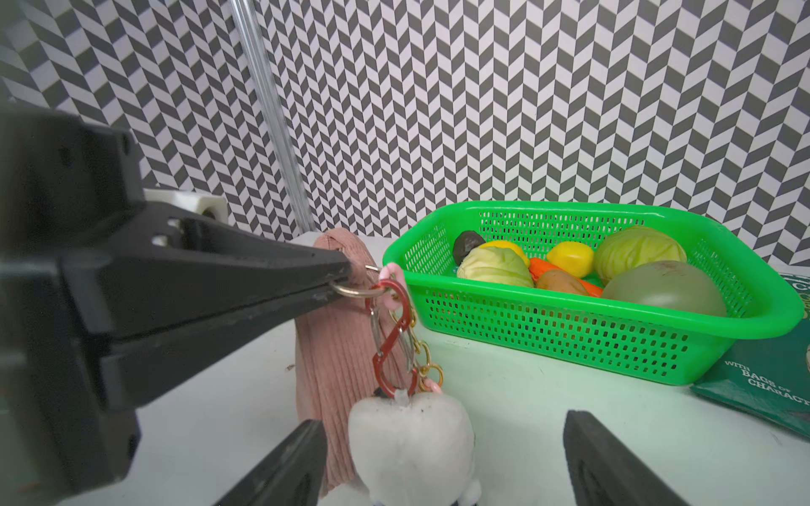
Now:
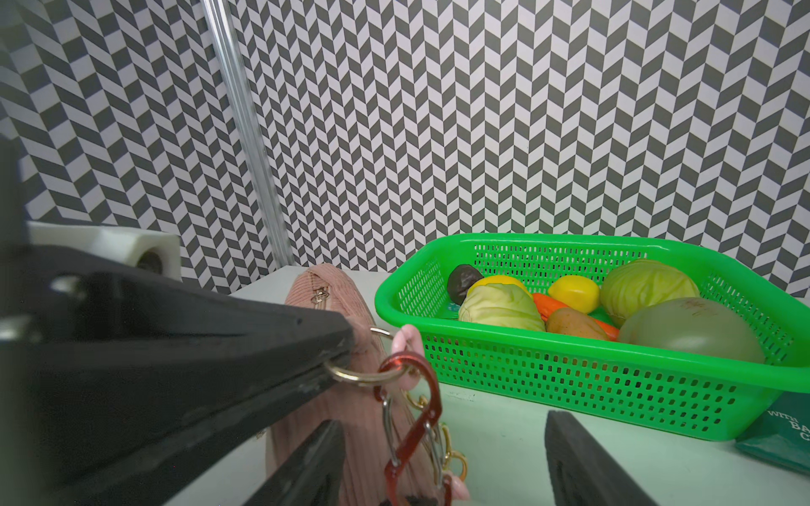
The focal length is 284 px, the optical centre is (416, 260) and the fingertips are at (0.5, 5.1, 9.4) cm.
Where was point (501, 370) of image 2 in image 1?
[490, 321]
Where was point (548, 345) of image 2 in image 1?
[528, 298]
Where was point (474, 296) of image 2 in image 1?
[470, 257]
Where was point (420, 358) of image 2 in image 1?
[398, 285]
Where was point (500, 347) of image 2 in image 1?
[488, 301]
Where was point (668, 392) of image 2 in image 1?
[631, 340]
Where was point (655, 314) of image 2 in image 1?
[632, 274]
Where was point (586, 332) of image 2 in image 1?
[566, 289]
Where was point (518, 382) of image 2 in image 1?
[505, 332]
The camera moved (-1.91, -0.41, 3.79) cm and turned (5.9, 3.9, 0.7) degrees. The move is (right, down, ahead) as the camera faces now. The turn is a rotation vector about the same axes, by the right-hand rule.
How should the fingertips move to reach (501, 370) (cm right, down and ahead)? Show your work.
Same point in image 1: (490, 321)
Lens distortion: small
With the camera's turn undone = (490, 321) rotated by (-5.9, -3.9, -0.7) degrees = (472, 350)
Parallax in x = 472 - 501 = -29 px
Pixels from centre = 472 - 416 = 56 px
Depth = (focal length × move right - pixels from centre × move ahead) / parallax = (284 × (-1.91) - 56 × 3.79) / (-29) = (-542.44 - 212.24) / (-29) = -754.68 / (-29) = 26.0 cm
Right of the camera ≈ 7.8 cm
Down from the camera ≈ 9.4 cm
Offset = (right, down, depth) - fingertips = (7.8, 9.4, 26.0) - (0.5, 5.1, 9.4) = (7.3, 4.3, 16.6) cm
Between the fingers? no
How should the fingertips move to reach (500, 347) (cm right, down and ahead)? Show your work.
Same point in image 1: (488, 301)
Lens distortion: small
With the camera's turn undone = (488, 301) rotated by (-5.9, -3.9, -0.7) degrees = (470, 330)
Parallax in x = 470 - 500 = -30 px
Pixels from centre = 470 - 416 = 54 px
Depth = (focal length × move right - pixels from centre × move ahead) / parallax = (284 × (-1.91) - 54 × 3.79) / (-30) = (-542.44 - 204.66) / (-30) = -747.1 / (-30) = 24.9 cm
Right of the camera ≈ 7.3 cm
Down from the camera ≈ 7.1 cm
Offset = (right, down, depth) - fingertips = (7.3, 7.1, 24.9) - (0.5, 5.1, 9.4) = (6.8, 2.0, 15.5) cm
Between the fingers? no
